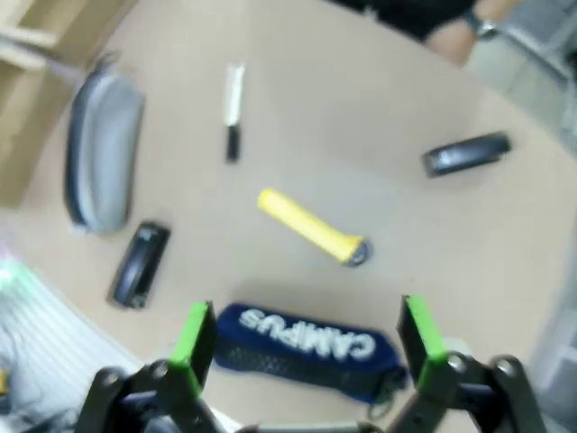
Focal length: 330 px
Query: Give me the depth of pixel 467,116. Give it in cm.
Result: about 40.1 cm
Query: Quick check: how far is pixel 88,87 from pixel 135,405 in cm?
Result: about 39.8 cm
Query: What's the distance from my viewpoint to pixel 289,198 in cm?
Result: about 40.5 cm
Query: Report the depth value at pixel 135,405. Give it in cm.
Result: about 8.1 cm
